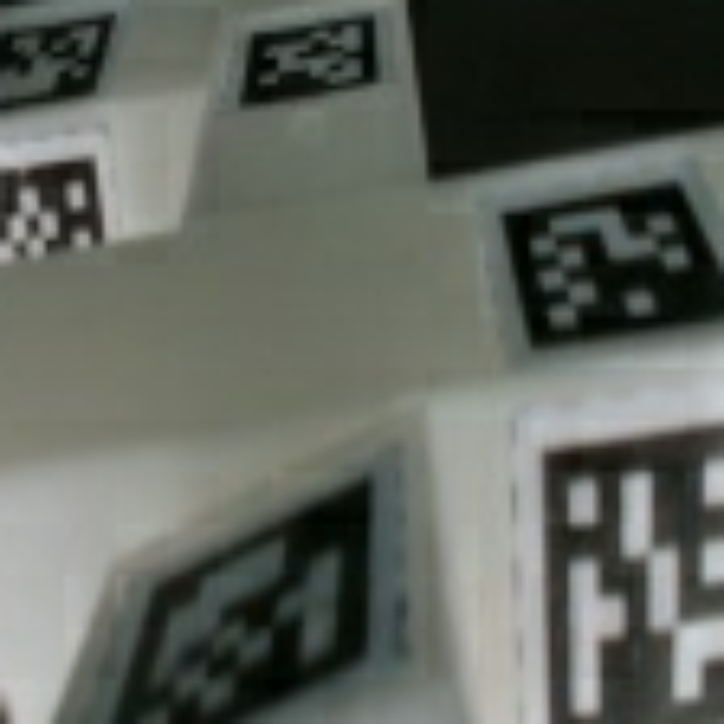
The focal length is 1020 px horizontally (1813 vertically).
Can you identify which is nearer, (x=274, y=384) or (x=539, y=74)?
(x=274, y=384)

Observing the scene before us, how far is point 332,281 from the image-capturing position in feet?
0.37

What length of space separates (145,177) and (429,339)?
0.231 feet

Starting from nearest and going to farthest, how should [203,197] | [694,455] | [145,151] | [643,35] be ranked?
[694,455] → [203,197] → [145,151] → [643,35]

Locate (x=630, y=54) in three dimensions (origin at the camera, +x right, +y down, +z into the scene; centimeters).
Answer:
(5.1, -3.3, 19.3)

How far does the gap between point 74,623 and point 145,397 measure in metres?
0.01

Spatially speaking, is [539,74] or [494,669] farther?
[539,74]

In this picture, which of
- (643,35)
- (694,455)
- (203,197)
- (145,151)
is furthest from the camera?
(643,35)

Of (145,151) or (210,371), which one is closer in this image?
(210,371)

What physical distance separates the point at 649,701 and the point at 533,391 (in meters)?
0.02

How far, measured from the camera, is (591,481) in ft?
0.33

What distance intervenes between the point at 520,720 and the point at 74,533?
47 millimetres

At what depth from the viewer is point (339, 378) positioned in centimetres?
10.4

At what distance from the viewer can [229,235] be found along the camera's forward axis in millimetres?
117

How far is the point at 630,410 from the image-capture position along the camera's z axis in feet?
0.32

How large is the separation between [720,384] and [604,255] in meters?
0.02

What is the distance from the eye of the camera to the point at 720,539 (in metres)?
0.10

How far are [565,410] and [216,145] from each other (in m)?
0.06

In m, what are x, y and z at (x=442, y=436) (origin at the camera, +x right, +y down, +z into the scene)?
(0.008, 0.004, 0.099)

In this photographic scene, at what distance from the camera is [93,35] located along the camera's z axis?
171mm

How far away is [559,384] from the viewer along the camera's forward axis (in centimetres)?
9.9

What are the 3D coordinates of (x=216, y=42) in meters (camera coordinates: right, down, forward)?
(-0.024, -0.029, 0.163)

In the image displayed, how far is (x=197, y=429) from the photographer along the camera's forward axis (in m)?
0.10
